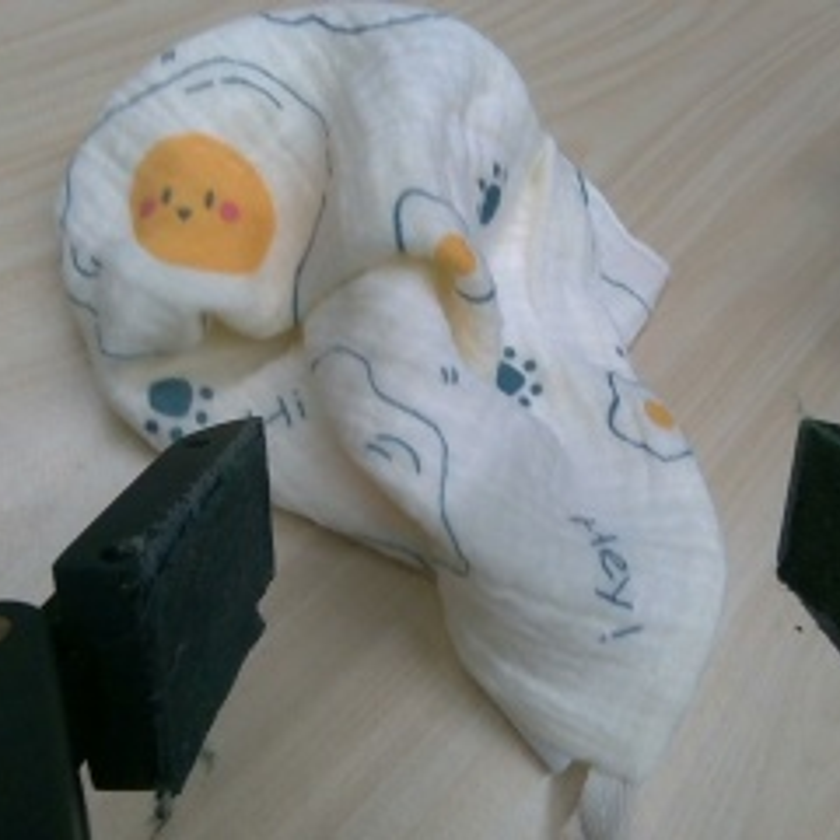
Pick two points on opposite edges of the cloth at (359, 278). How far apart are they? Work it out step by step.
Real size ≈ 17.4 cm
Edges: (136, 78), (720, 600)
Apparent size = sqrt((720 - 136)^2 + (600 - 78)^2) = 783 px
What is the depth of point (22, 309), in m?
0.173
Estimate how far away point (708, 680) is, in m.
0.190
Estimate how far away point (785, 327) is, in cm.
25.8
